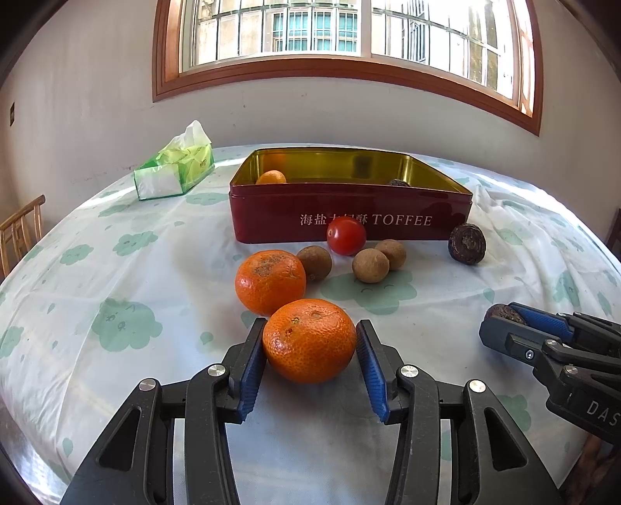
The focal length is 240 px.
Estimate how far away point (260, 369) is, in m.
0.093
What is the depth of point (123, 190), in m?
0.363
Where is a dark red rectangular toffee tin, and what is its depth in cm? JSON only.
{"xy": [330, 183], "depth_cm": 17.8}
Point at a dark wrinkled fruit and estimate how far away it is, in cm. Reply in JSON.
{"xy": [466, 241], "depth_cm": 17.7}
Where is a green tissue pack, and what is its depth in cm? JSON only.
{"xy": [186, 160], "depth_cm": 29.9}
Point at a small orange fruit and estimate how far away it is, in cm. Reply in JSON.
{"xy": [309, 337], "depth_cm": 9.0}
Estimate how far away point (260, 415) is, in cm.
9.0
